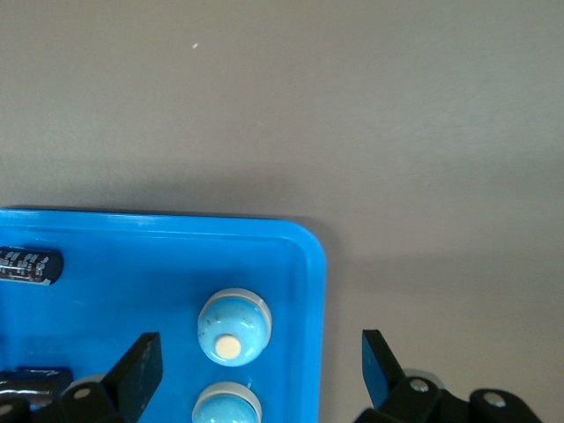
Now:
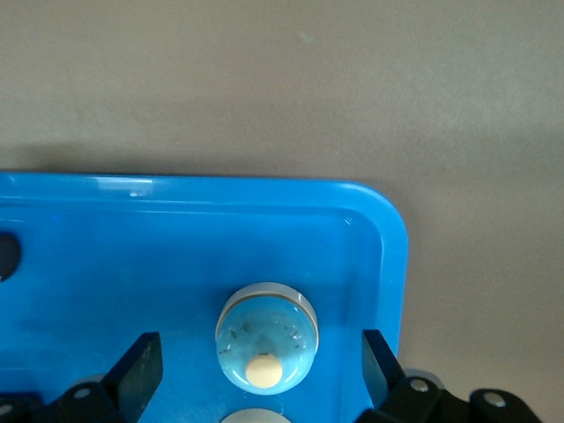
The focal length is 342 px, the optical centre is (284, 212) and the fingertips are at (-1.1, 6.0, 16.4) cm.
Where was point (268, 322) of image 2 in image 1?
[231, 314]
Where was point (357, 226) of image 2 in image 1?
[295, 250]
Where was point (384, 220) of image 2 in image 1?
[308, 247]
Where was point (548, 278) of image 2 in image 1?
[433, 288]
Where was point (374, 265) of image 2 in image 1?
[303, 276]
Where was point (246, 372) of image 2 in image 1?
[216, 347]
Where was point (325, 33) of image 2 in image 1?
[275, 121]
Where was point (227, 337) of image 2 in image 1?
[205, 324]
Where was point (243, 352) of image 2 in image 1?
[215, 334]
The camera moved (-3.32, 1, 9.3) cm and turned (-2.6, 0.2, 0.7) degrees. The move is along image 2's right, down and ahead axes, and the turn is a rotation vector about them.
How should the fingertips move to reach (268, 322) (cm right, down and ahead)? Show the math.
In image 1: (231, 314)
Lens distortion: small
Corrected for the turn = (231, 314) rotated by (2.6, -0.2, -0.7) degrees = (232, 298)
Parallax in x = 232 - 268 = -36 px
Pixels from centre = 232 - 284 = -52 px
Depth = (focal length × move right - pixels from centre × move ahead) / parallax = (342 × (-3.32) - (-52) × 9.3) / (-36) = (-1135.44 - (-483.6)) / (-36) = -651.84 / (-36) = 18.1 cm
Right of the camera = (x - centre x) × depth / focal length = (268 - 284) × 18.1 / 342 = -0.8 cm
Down from the camera = (y - centre y) × depth / focal length = (322 - 212) × 18.1 / 342 = 5.8 cm
From the fingertips = (right, down, depth) - fingertips = (-0.8, 5.8, 18.1) - (-1.1, 6.0, 16.4) = (0.3, -0.2, 1.7) cm
Between the fingers? no
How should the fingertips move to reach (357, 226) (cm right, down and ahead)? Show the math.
In image 1: (295, 250)
Lens distortion: small
Corrected for the turn = (295, 250) rotated by (2.6, -0.2, -0.7) degrees = (294, 234)
Parallax in x = 294 - 357 = -63 px
Pixels from centre = 294 - 284 = 10 px
Depth = (focal length × move right - pixels from centre × move ahead) / parallax = (342 × (-3.32) - 10 × 9.3) / (-63) = (-1135.44 - 93) / (-63) = -1228.44 / (-63) = 19.5 cm
Right of the camera = (x - centre x) × depth / focal length = (357 - 284) × 19.5 / 342 = 4.2 cm
Down from the camera = (y - centre y) × depth / focal length = (226 - 212) × 19.5 / 342 = 0.8 cm
From the fingertips = (right, down, depth) - fingertips = (4.2, 0.8, 19.5) - (-1.1, 6.0, 16.4) = (5.3, -5.2, 3.1) cm
Between the fingers? no
